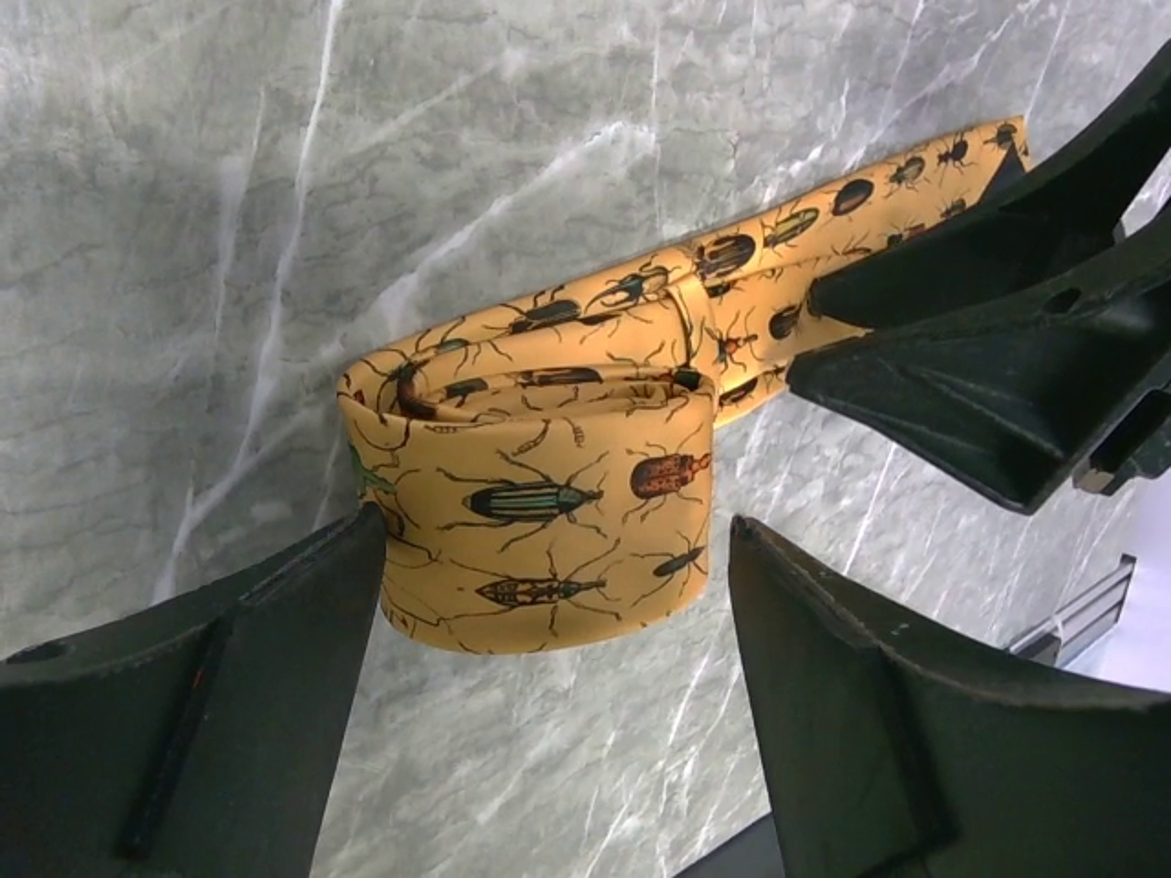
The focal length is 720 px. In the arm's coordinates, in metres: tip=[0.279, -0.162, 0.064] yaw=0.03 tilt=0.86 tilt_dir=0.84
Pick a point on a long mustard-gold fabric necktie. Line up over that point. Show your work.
Long mustard-gold fabric necktie: at (531, 434)
Going straight down, the gripper lands at: (554, 528)
Error right in the picture ≈ -0.005 m
Error up in the picture ≈ 0.021 m
Picture right, in the arm's axes = (cos(yaw), sin(yaw)) = (cos(0.03), sin(0.03)) = (1.000, 0.030)
Picture up, in the arm's axes = (-sin(yaw), cos(yaw)) = (-0.030, 1.000)
Move = error right * picture right + error up * picture up = -0.005 * (1.000, 0.030) + 0.021 * (-0.030, 1.000) = (-0.006, 0.021) m
New position = tip + move = (0.279, -0.162) + (-0.006, 0.021) = (0.273, -0.141) m
Distance to move = sqrt((-0.006)^2 + 0.021^2) = 0.022 m
Already lined up (within 0.02 m)? 0.022 >= 0.02, so no
